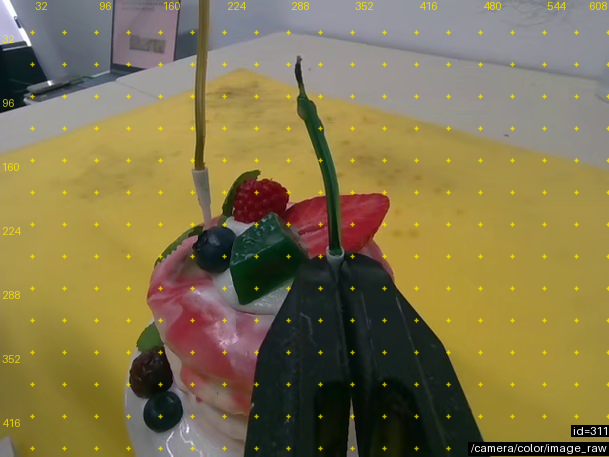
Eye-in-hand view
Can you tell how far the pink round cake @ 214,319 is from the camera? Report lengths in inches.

4.3 in.

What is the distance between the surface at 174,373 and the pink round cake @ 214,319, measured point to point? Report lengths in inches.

1.6 in.

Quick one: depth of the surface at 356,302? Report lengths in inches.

2.9 in.

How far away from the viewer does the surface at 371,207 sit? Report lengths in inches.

4.7 in.

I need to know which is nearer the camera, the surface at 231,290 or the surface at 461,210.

The surface at 231,290.

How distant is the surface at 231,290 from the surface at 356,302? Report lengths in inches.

2.0 in.

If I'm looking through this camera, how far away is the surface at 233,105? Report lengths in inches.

17.0 in.

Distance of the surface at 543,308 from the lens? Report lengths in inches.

7.4 in.

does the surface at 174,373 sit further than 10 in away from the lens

Nope.

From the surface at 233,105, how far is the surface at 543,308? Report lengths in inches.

14.5 in.

